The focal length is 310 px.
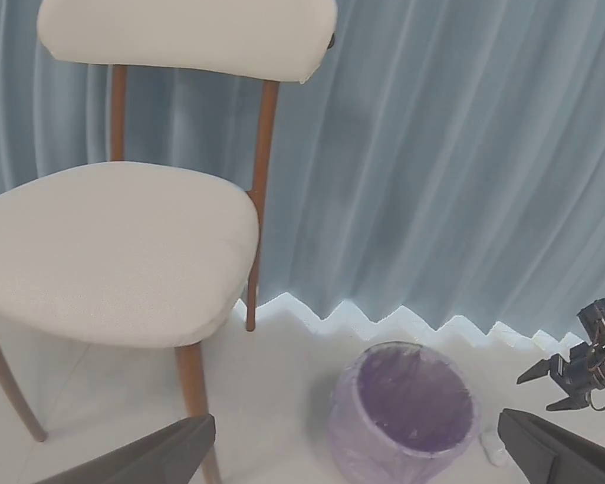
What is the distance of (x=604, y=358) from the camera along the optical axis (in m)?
0.269

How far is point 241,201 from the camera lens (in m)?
0.458

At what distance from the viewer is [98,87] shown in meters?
0.575

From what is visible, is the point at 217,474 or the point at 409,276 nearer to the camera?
the point at 217,474

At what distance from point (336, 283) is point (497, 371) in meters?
0.605

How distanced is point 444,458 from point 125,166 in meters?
0.683

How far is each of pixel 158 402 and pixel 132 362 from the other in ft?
0.423

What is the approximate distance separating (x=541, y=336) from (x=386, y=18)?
1.200 m

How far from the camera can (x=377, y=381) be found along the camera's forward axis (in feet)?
1.715

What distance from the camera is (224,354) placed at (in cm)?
71.8

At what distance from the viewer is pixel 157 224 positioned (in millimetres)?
352

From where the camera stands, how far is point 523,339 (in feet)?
3.120

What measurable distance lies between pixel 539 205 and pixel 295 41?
772 mm

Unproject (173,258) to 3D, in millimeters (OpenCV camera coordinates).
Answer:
(-131, 15, 302)

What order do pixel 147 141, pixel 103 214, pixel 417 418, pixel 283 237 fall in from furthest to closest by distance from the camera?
pixel 283 237 > pixel 147 141 > pixel 417 418 > pixel 103 214

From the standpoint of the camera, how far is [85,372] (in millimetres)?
590

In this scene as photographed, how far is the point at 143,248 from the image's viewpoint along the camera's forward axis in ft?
1.012

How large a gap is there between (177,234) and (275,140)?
0.366m

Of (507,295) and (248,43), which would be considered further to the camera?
(507,295)

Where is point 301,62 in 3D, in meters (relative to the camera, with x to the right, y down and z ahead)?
(-0.007, -0.245, 0.389)

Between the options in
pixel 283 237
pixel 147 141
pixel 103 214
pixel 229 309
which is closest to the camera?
pixel 229 309

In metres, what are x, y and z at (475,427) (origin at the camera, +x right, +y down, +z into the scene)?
(0.266, 0.293, 0.380)
